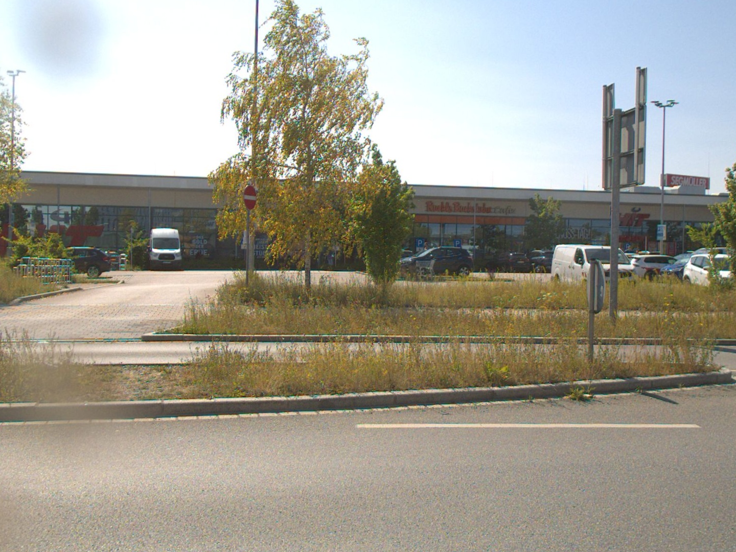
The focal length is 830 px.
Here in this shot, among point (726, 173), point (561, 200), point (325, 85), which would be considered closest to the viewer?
point (325, 85)

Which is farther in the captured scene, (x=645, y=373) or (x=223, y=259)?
(x=223, y=259)

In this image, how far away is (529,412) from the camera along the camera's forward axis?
758cm

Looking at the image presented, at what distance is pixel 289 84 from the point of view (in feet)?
69.8

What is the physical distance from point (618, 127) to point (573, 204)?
59.3m

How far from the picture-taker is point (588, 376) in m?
8.99

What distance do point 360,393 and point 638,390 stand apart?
3160mm

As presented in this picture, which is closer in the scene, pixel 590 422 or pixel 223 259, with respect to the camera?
pixel 590 422

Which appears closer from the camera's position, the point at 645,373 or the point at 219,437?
the point at 219,437

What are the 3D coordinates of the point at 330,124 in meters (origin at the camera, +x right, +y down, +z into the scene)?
(-1.10, -4.20, 24.00)

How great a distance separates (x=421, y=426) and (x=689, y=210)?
7566 cm

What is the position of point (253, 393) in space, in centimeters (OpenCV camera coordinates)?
(-107, 104, 771)

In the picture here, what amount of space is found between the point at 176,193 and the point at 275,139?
44874 mm

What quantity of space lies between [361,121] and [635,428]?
16.1 meters

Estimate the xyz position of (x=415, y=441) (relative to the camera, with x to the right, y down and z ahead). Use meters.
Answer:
(0.38, 1.26, 6.59)

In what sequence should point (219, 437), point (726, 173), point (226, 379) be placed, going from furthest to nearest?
point (726, 173)
point (226, 379)
point (219, 437)

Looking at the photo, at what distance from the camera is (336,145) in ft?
70.3

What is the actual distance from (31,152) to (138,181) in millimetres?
39311

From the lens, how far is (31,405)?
7098 millimetres

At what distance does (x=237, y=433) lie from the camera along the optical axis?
21.8ft

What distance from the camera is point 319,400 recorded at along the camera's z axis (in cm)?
758

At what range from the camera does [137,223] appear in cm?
6497

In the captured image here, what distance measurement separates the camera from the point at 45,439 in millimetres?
6392
